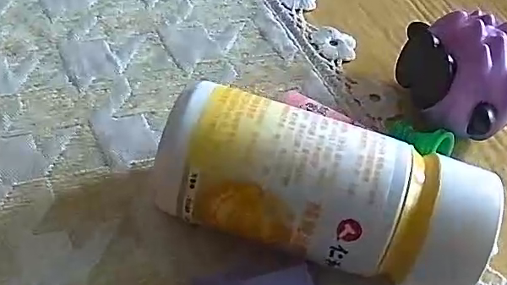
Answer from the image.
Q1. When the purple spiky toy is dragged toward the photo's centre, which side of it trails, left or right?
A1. right

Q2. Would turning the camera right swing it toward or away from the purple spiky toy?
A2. toward

